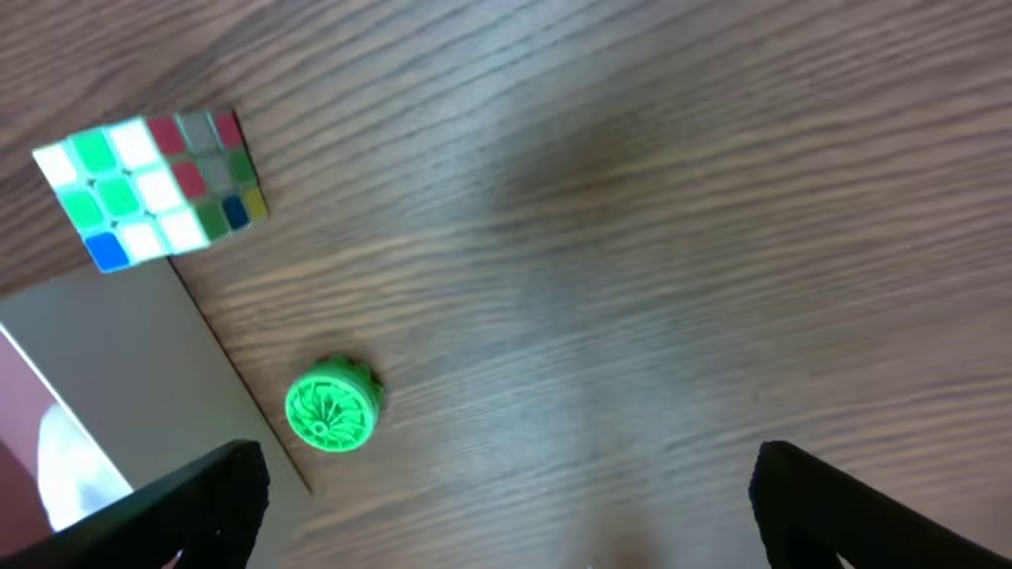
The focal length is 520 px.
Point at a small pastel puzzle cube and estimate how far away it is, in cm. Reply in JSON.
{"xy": [152, 174], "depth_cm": 20.9}
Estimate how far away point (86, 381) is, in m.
0.23
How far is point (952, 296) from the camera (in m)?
0.26
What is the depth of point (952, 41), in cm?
21.7
